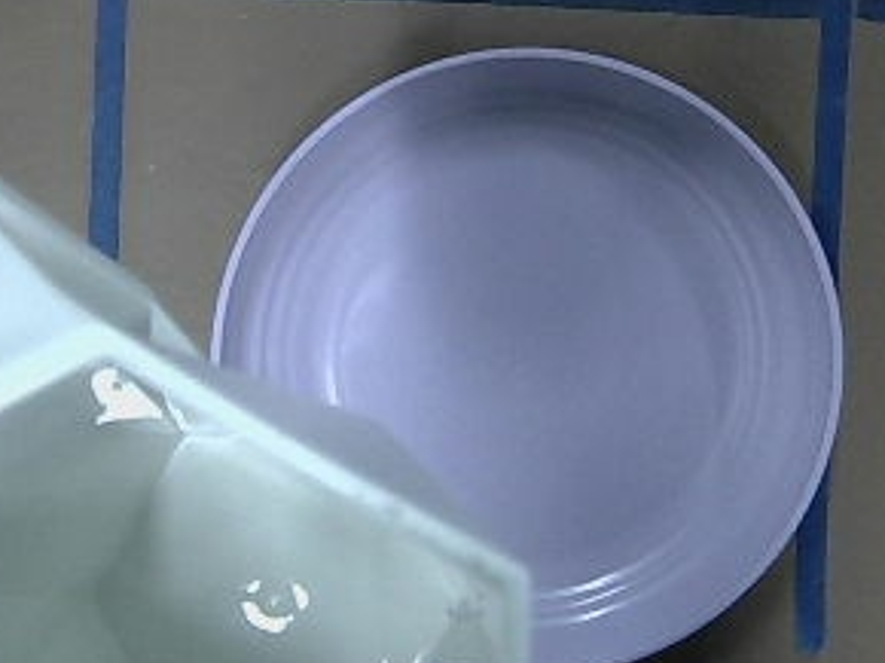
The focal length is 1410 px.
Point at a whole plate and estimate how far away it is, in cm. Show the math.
Pixel: (532, 261)
Edges: (341, 110), (784, 544)
Apparent size = sqrt((784 - 341)**2 + (544 - 110)**2) = 620 px
True size ~ 19.7 cm
Distance = focal length * true size / apparent size = 1410 * 19.7 / 620 = 44.8 cm
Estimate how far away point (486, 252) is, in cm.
46.4
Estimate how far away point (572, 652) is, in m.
0.454
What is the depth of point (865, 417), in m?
0.472
